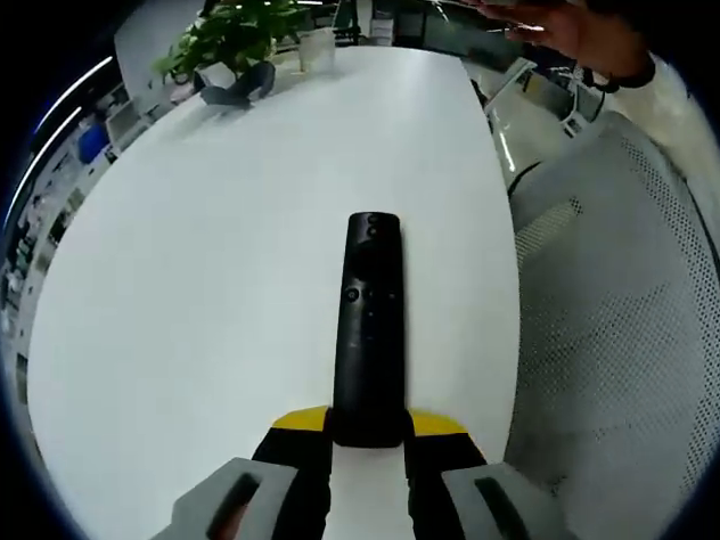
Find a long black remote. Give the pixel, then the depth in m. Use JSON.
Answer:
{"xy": [368, 332], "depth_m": 0.119}

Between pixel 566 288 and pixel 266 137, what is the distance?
0.377 meters

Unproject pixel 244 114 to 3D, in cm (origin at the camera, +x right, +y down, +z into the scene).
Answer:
(-22.0, -29.7, 34.8)

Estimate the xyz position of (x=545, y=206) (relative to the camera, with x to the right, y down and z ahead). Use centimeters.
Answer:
(16.7, -6.2, 16.7)

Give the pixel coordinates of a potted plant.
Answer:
[234, 35]

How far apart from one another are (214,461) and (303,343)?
0.365ft

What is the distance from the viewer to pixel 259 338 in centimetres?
14.5

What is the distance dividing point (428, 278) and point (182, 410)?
206 mm

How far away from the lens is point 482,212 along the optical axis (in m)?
0.193

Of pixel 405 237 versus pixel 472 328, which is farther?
pixel 405 237

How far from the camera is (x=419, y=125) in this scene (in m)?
0.277

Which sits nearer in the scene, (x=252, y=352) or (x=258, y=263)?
(x=252, y=352)

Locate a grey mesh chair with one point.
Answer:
(615, 326)

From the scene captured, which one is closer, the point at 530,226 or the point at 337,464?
the point at 337,464

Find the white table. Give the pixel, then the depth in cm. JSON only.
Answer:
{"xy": [199, 292], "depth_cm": 16.4}

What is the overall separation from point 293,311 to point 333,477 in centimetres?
11.0

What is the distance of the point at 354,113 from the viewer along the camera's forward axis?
0.989 ft

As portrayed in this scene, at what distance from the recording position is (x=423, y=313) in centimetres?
14.9

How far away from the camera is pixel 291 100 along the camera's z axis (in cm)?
35.7

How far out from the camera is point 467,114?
0.312 metres

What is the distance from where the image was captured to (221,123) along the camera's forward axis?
34.2 cm
